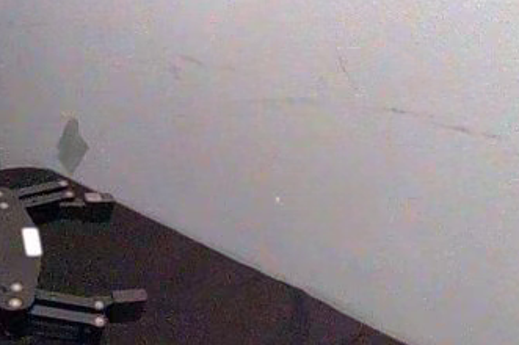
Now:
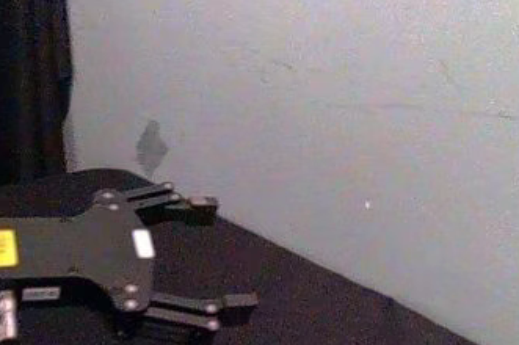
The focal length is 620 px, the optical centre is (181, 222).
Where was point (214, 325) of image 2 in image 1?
[100, 321]
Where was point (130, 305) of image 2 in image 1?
[14, 303]
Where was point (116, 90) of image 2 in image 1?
[36, 89]
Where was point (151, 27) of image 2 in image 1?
[67, 26]
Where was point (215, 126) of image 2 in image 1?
[132, 124]
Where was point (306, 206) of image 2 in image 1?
[220, 202]
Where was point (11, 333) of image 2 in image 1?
out of view
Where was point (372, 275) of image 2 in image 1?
[283, 268]
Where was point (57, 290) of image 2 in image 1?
out of view
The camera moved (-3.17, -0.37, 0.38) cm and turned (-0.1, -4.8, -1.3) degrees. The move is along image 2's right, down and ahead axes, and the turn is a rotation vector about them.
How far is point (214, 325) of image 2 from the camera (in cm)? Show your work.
In image 1: (100, 321)
Lens distortion: small
Corrected for the turn = (100, 321) rotated by (0.1, 4.8, 1.3) degrees = (150, 318)
Disparity in x = 150 - 214 = -64 px
Pixels from centre = 150 - 181 = -31 px
Depth = (focal length * move right - pixels from centre * move ahead) / disparity = (620 * (-3.17) - (-31) * 0.38) / (-64) = (-1965.4 - (-11.78)) / (-64) = -1953.62 / (-64) = 30.5 cm
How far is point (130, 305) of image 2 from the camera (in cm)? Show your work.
In image 1: (14, 303)
Lens distortion: small
Corrected for the turn = (14, 303) rotated by (0.1, 4.8, 1.3) degrees = (67, 297)
Disparity in x = 67 - 130 = -63 px
Pixels from centre = 67 - 181 = -114 px
Depth = (focal length * move right - pixels from centre * move ahead) / disparity = (620 * (-3.17) - (-114) * 0.38) / (-63) = (-1965.4 - (-43.32)) / (-63) = -1922.08 / (-63) = 30.5 cm
